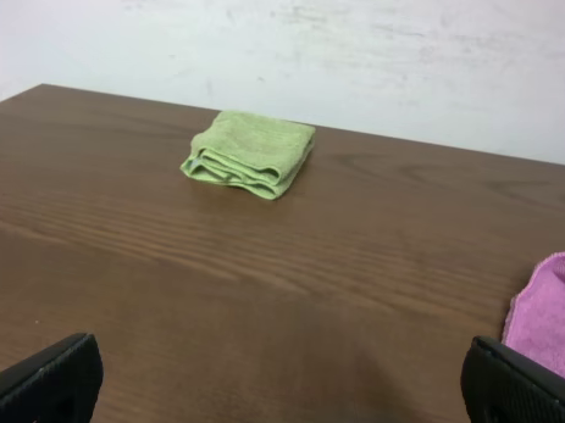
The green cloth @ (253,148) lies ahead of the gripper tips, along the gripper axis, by 386 mm.
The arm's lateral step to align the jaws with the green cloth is 31 mm to the left.
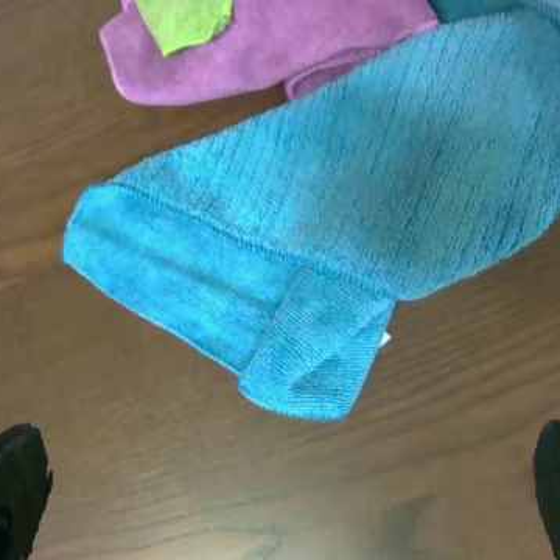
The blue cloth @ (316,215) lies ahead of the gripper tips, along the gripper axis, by 181 mm.
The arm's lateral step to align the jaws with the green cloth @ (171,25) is 62 mm to the left.
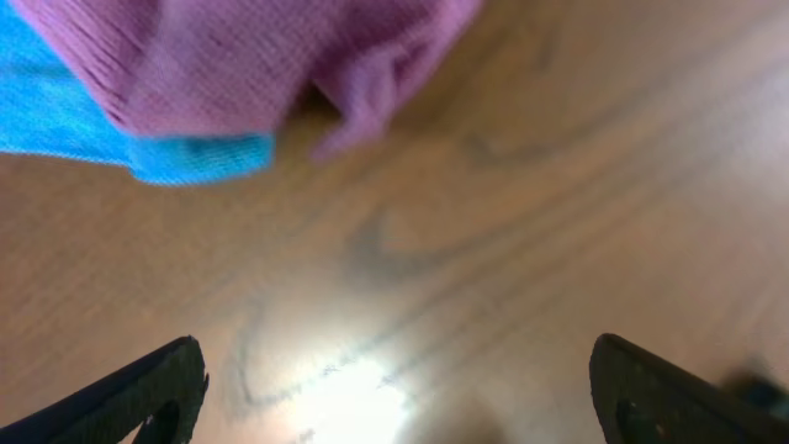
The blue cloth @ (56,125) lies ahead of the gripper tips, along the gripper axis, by 101 mm.
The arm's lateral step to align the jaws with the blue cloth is 147 mm to the left.
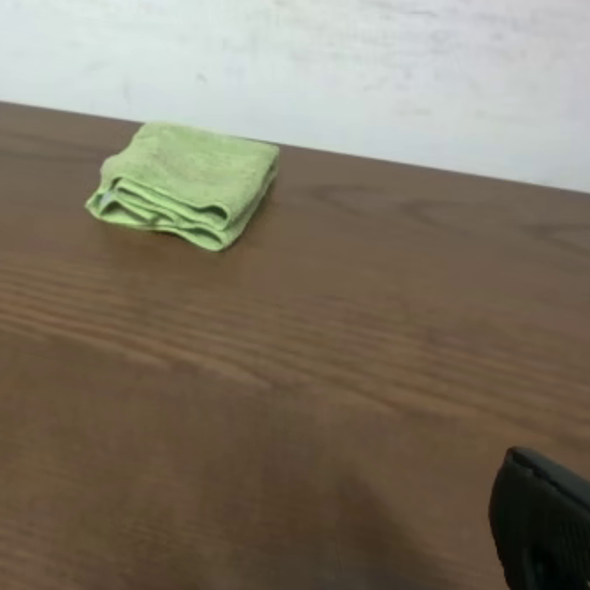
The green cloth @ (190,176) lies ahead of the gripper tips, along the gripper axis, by 387 mm.
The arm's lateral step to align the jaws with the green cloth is 31 mm to the left.
